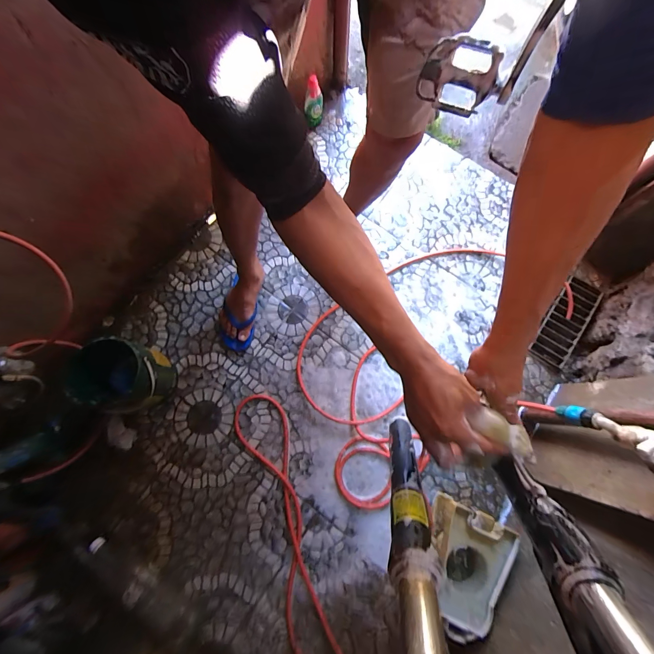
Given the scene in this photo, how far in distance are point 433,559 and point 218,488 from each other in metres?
0.749

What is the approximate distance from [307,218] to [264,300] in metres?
0.675

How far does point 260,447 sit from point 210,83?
829 mm

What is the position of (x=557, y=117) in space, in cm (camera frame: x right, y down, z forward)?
(18.1, -16.5, 24.4)

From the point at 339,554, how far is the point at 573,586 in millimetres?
717

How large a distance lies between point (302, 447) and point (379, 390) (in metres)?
0.271

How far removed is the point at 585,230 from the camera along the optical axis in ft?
0.916

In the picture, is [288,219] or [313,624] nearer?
[288,219]

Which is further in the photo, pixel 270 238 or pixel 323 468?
pixel 270 238

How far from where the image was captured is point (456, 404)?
1.131 ft

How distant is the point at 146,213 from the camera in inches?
32.93

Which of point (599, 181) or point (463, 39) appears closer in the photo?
point (599, 181)

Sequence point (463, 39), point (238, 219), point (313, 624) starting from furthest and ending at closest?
point (313, 624)
point (238, 219)
point (463, 39)

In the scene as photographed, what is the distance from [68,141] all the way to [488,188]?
46.41 inches

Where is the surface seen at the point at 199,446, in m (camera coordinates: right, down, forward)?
(-0.356, 0.333, 0.867)

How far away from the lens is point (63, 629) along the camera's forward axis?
26.52 inches

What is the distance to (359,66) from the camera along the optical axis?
1.258 meters

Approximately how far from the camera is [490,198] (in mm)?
1069

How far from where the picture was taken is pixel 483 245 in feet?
3.397

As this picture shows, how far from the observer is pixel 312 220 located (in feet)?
1.111

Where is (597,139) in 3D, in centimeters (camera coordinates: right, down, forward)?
(20.4, -14.2, 23.5)

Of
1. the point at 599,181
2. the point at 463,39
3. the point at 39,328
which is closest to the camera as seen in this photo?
the point at 599,181

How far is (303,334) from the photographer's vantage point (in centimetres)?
95.6
